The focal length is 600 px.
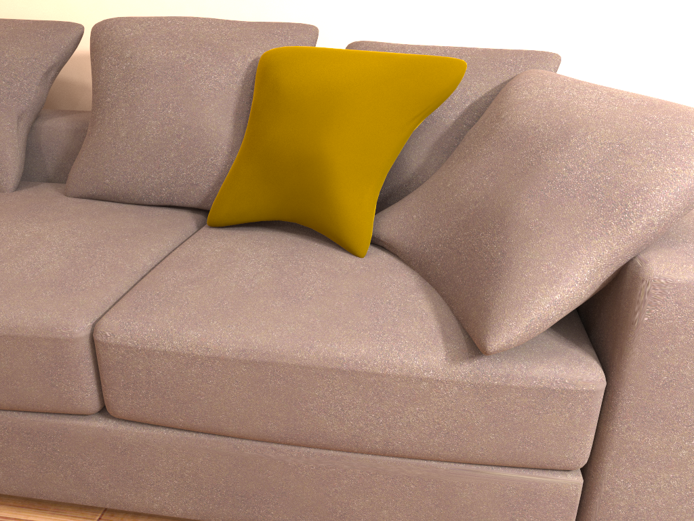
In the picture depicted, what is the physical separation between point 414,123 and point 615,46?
45.0 inches

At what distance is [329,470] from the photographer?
1267 mm

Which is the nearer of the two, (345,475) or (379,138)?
(345,475)

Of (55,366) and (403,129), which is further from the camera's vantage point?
(403,129)

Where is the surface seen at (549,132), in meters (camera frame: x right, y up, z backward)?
(0.42, 0.26, -1.23)

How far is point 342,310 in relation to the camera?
1.26 metres

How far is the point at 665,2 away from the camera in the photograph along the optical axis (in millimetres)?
2113

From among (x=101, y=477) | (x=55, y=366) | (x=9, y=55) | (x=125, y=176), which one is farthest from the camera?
(x=9, y=55)

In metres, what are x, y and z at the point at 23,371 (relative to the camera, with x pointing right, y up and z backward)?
(-0.69, -0.23, -1.27)

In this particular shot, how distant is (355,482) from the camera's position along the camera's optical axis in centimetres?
127

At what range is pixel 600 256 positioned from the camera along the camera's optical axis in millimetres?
1062

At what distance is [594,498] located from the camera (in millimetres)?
1208

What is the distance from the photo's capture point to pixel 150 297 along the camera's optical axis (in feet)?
4.32

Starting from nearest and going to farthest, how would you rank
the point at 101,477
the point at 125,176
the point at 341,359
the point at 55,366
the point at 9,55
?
1. the point at 341,359
2. the point at 55,366
3. the point at 101,477
4. the point at 125,176
5. the point at 9,55

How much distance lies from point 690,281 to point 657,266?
6 centimetres

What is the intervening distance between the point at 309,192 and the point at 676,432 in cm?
95

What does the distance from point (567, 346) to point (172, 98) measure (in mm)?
1307

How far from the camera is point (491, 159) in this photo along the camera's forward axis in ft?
4.35

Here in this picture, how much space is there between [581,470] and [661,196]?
1.95ft

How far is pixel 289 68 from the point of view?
5.32 ft

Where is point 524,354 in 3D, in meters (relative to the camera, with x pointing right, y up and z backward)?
(0.34, -0.18, -1.14)

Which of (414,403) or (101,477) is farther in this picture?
(101,477)

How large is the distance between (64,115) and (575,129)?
1831 millimetres
